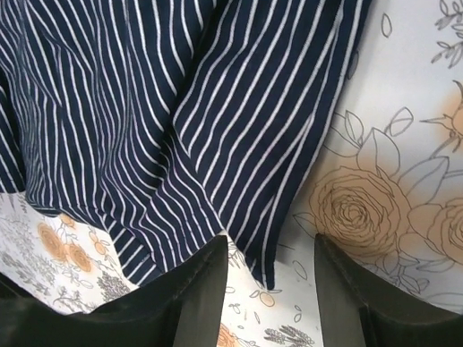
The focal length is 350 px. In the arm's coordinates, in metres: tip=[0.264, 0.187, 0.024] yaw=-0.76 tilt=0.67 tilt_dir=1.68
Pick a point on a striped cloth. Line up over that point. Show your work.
Striped cloth: pixel (161, 108)
Where the gripper would land: (271, 242)
Offset right in the image ≈ -0.050 m
Offset up in the image ≈ 0.052 m
Image right, in the arm's axes = (cos(yaw), sin(yaw)) = (cos(-0.76), sin(-0.76)) = (0.725, -0.689)
Image up, in the arm's axes = (-sin(yaw), cos(yaw)) = (0.689, 0.725)
Move = offset right · image right + offset up · image up = -0.050 · (0.725, -0.689) + 0.052 · (0.689, 0.725) = (0.000, 0.072) m
Target = tip + move = (0.264, 0.187) + (0.000, 0.072) = (0.264, 0.259) m
Distance to move = √(0.000² + 0.072²) = 0.072 m
Lined up before moving (within 0.02 m)? 0.072 ≥ 0.02, so no
